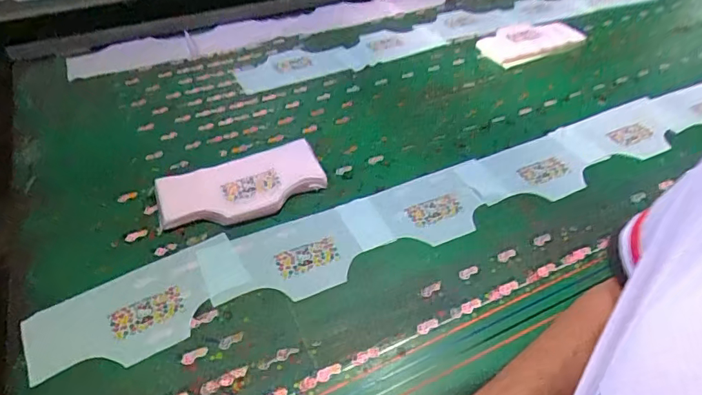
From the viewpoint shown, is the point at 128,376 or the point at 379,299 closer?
the point at 128,376

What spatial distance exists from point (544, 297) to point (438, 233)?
0.632 ft

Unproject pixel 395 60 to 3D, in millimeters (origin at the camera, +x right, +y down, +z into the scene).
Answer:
(124, -377, 1277)

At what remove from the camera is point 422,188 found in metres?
0.875

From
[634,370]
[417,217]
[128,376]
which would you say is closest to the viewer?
[634,370]

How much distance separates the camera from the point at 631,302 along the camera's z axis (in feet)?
0.928

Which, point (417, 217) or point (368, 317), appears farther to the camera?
point (417, 217)

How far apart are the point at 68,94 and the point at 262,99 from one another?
0.456m

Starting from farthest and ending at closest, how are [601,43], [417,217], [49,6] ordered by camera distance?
[49,6] → [601,43] → [417,217]

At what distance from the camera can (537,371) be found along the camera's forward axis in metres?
0.431

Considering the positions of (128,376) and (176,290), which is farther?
(176,290)

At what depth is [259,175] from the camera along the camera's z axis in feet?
2.815

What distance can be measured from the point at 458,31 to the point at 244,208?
1.004 m

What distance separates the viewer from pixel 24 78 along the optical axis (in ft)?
3.670

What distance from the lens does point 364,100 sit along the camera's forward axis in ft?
3.628

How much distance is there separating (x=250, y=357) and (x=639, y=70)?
49.41 inches

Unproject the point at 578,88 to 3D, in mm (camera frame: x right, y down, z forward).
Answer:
(577, -278, 1174)

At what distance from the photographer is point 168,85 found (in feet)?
3.824

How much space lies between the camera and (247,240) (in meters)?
0.774

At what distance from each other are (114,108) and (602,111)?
3.749ft

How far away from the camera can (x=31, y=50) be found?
1.284 meters

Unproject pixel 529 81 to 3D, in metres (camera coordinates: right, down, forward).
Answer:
(0.456, -0.296, 1.181)

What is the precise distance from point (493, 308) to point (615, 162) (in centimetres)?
47.8
